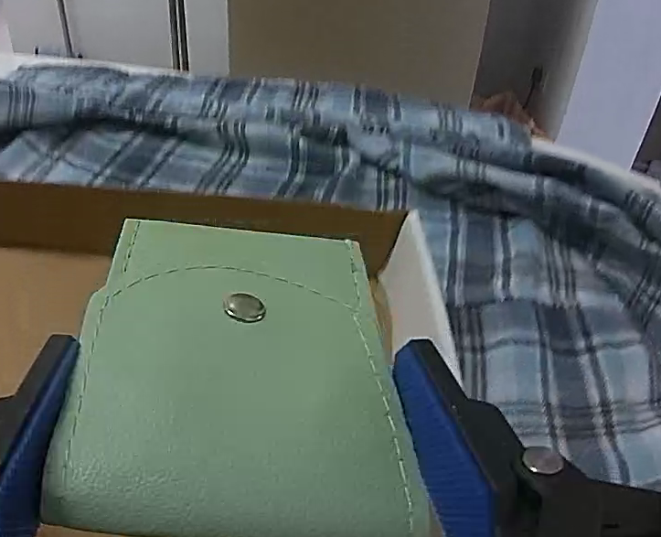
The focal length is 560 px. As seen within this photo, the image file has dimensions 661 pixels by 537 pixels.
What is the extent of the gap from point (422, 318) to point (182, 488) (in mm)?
136

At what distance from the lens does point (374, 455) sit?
10.5 centimetres

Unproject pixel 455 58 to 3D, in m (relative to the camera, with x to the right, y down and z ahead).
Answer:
(0.267, -0.418, 1.074)

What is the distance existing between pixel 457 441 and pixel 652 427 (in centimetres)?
18.0

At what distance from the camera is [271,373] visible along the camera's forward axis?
0.384 ft

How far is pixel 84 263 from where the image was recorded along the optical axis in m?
0.241

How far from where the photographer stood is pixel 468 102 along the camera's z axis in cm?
114.6

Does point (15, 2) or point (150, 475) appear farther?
point (15, 2)

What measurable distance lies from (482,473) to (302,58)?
1.132 m

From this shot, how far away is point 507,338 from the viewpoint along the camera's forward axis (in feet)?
0.802

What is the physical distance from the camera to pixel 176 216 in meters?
0.233

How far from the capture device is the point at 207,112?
331 millimetres

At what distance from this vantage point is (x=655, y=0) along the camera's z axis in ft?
3.188

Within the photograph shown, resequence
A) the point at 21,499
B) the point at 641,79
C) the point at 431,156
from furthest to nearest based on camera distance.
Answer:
1. the point at 641,79
2. the point at 431,156
3. the point at 21,499

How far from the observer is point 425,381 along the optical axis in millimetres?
108

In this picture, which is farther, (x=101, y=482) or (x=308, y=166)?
(x=308, y=166)

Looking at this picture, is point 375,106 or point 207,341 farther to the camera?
point 375,106

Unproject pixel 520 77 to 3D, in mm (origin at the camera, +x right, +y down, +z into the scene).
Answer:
(563, -526, 1488)

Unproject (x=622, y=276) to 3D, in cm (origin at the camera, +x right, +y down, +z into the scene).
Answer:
(15.7, 0.9, 27.3)

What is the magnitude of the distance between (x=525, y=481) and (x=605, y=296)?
221mm

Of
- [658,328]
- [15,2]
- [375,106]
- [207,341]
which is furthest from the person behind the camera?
[15,2]

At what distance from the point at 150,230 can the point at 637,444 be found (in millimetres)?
213

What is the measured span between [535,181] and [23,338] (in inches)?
10.21
